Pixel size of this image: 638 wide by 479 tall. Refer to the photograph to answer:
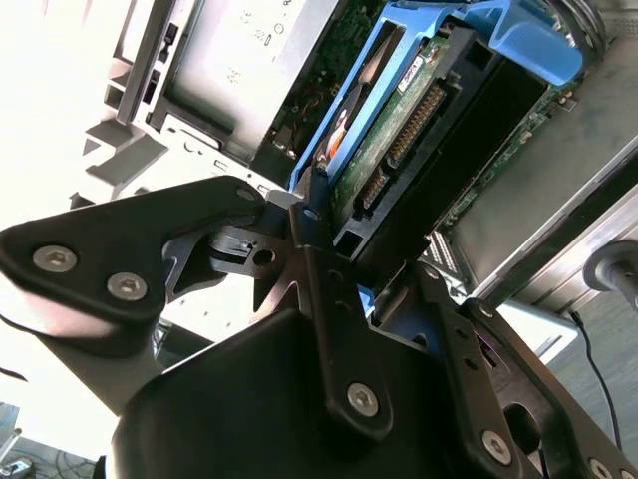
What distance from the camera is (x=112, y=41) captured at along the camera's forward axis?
421mm

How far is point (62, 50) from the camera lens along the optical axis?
428 mm

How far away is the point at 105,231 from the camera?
79 mm

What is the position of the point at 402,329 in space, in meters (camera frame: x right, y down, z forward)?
(0.024, 0.026, 0.112)

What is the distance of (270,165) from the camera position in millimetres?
346

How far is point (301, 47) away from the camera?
272 millimetres

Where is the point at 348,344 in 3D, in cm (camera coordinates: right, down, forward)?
(0.6, 2.1, 7.6)

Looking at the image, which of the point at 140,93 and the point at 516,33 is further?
the point at 140,93

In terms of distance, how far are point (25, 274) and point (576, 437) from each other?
0.115m

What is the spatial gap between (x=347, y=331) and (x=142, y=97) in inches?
10.75

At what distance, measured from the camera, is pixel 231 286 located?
0.588 metres

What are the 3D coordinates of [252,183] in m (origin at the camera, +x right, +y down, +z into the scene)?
(-0.051, -0.043, 0.309)

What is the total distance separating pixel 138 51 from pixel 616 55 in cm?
42.9

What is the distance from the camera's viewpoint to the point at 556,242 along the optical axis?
32.3 cm

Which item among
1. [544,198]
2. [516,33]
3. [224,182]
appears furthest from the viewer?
[544,198]

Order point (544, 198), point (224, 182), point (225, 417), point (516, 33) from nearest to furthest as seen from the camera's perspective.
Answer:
1. point (225, 417)
2. point (516, 33)
3. point (224, 182)
4. point (544, 198)

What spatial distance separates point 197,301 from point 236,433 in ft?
1.901

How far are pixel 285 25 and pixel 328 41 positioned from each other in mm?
145

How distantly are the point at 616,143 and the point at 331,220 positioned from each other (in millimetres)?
312

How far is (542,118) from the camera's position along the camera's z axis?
0.424 metres

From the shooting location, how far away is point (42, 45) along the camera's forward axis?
42.7 centimetres

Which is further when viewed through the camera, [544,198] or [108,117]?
[108,117]
